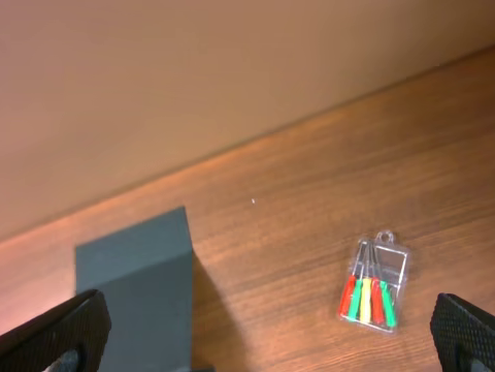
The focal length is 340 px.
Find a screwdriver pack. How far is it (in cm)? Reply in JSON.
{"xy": [369, 308], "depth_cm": 41.6}
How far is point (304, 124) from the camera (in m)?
0.571
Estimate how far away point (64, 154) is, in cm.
46.8
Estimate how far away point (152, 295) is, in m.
0.483
